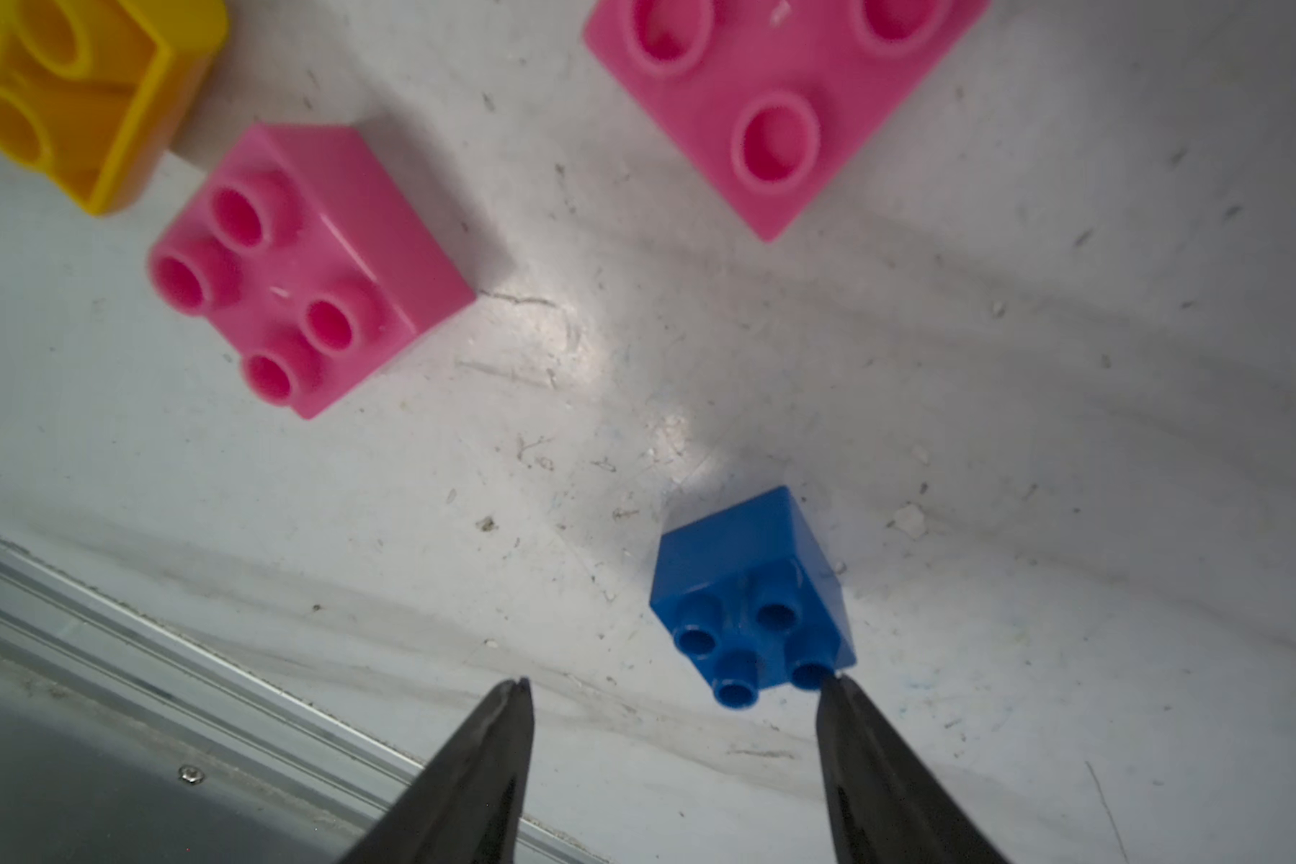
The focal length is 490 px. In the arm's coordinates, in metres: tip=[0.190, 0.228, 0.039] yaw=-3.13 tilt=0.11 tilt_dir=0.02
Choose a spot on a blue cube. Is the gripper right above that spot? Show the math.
Blue cube: pixel (751, 591)
Spot straight below the gripper: (687, 598)
Error right in the picture ≈ 0.013 m
Error up in the picture ≈ 0.026 m
Picture right, in the arm's axes = (cos(yaw), sin(yaw)) = (cos(-3.13), sin(-3.13)) = (-1.000, -0.012)
Picture up, in the arm's axes = (-sin(yaw), cos(yaw)) = (0.012, -1.000)
Move = error right × picture right + error up × picture up = 0.013 × (-1.000, -0.012) + 0.026 × (0.012, -1.000) = (-0.013, -0.026) m
Target = tip + move = (0.190, 0.228) + (-0.013, -0.026) = (0.177, 0.202) m
Length of the move = √((-0.013)² + (-0.026)²) = 0.029 m
Lined up (within 0.02 m)? 0.029 ≥ 0.02, so no
